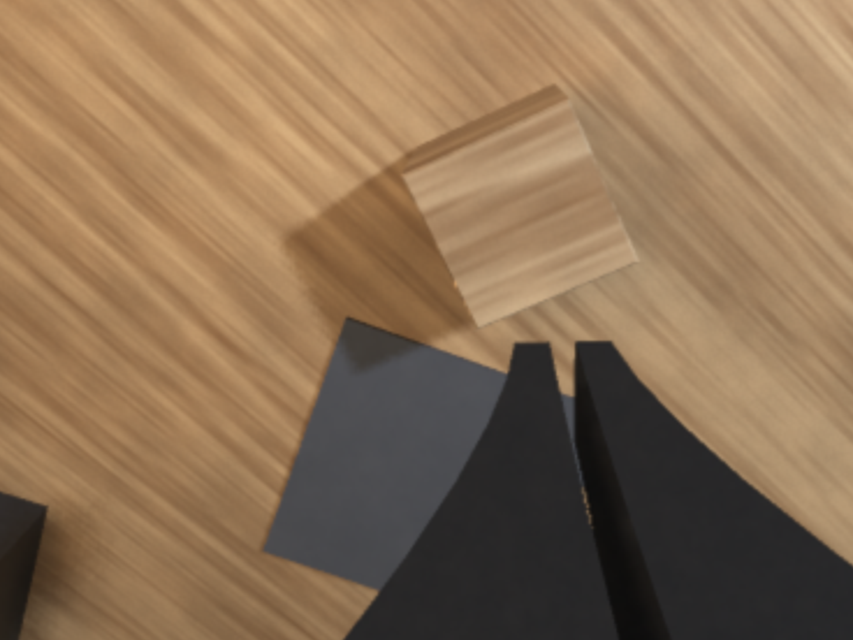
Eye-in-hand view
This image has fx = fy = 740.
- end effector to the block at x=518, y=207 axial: 9 centimetres
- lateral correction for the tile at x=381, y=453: Left
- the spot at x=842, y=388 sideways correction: Right by 12 centimetres
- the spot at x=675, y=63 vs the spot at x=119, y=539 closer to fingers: The spot at x=675, y=63
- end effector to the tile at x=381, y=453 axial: 14 centimetres
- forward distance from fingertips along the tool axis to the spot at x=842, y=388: 14 centimetres
